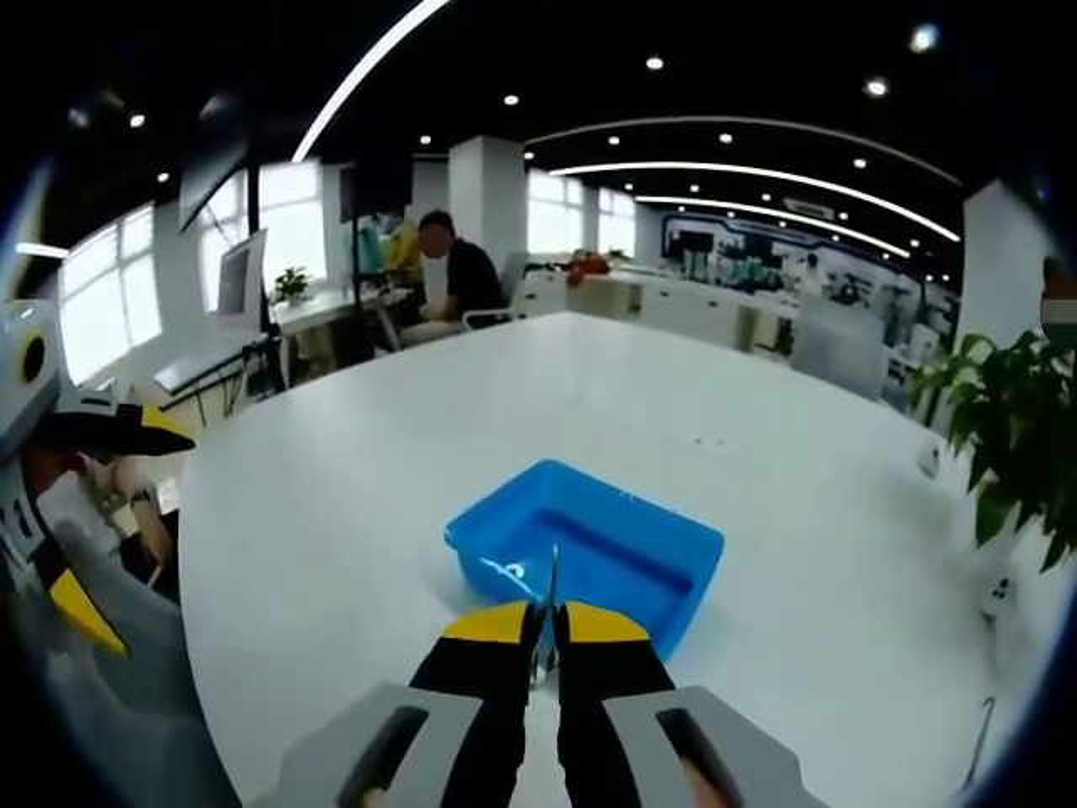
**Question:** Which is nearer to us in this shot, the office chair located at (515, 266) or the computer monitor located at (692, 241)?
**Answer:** office chair

